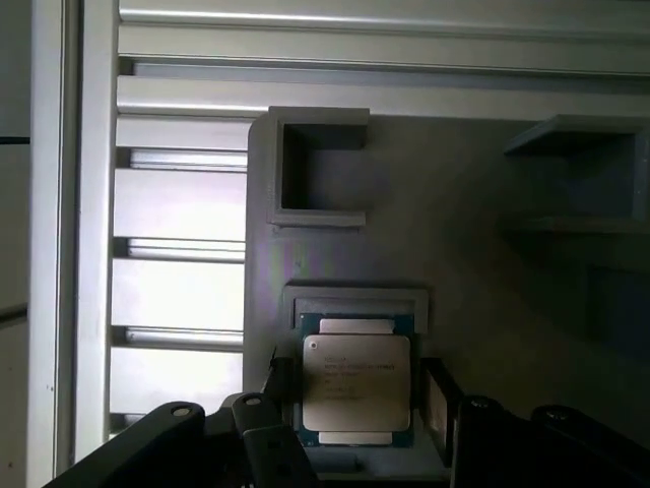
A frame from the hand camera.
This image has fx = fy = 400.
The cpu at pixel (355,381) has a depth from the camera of 154mm.
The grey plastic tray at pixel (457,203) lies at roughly 168mm from the camera.
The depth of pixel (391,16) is 172mm.
